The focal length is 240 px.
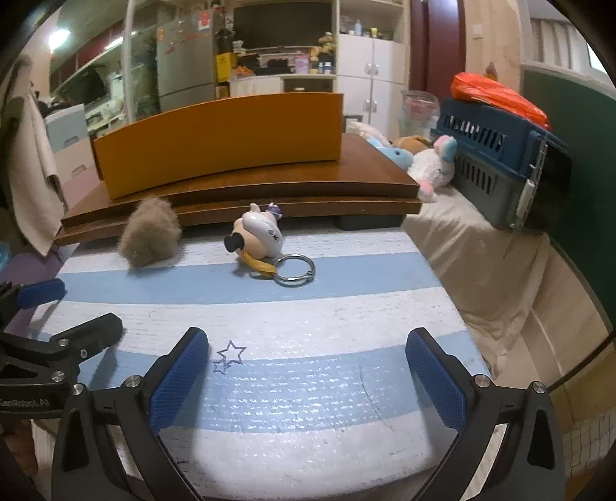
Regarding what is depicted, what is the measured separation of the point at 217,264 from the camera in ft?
0.53

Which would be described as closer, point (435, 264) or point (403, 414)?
point (403, 414)

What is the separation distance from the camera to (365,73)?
141.0cm

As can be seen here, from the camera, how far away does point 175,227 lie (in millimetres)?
154

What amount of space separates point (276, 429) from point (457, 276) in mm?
609

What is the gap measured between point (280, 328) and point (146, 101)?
92.72 inches

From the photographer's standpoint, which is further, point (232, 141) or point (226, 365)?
point (232, 141)

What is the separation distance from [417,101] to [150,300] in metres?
0.99

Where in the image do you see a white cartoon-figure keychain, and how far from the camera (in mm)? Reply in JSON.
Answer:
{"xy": [260, 234], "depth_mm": 143}

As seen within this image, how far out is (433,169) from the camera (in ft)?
1.72

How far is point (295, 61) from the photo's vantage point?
142.2 centimetres

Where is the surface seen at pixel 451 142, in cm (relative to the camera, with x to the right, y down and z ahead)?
(36.8, -30.8, 47.1)

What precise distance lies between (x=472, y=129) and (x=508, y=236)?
29.7cm

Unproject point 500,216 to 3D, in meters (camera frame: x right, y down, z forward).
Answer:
(0.454, -0.110, 0.415)

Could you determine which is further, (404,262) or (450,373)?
(404,262)

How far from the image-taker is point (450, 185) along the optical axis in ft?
1.99

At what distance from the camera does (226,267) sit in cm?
15.9

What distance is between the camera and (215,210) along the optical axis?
169mm
